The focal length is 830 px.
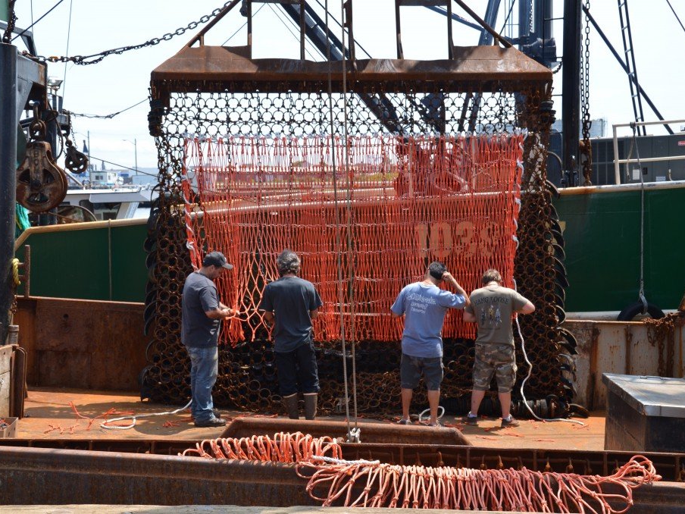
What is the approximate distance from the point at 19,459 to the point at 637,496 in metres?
3.63

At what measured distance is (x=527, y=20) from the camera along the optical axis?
2395 cm

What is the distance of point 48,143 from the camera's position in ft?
33.8

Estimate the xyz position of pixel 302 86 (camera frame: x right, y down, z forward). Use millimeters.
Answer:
(-436, -1861, 9128)

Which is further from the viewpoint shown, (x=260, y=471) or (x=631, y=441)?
(x=631, y=441)

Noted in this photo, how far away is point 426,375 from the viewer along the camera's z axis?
854cm

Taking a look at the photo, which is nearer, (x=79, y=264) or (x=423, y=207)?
(x=423, y=207)

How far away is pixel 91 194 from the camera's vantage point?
63.7ft

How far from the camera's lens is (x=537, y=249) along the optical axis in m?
9.35

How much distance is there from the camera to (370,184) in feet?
30.6

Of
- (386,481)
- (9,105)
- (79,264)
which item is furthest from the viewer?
(79,264)

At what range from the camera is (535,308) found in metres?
9.32

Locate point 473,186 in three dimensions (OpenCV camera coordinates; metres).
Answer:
(1.44, -0.77, 9.24)

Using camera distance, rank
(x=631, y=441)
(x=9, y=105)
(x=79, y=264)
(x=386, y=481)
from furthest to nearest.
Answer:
1. (x=79, y=264)
2. (x=9, y=105)
3. (x=631, y=441)
4. (x=386, y=481)

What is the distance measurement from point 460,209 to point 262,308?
2.52m

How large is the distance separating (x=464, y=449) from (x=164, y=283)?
509cm

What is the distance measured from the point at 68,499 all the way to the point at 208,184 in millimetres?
4755

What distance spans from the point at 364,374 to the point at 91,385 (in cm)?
335

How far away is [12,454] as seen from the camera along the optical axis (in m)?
5.07

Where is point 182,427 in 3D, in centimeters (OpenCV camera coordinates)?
(-163, 173, 847)

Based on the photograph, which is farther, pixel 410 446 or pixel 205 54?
pixel 205 54

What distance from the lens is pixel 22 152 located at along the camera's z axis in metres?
14.1

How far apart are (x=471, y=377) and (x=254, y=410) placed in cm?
248
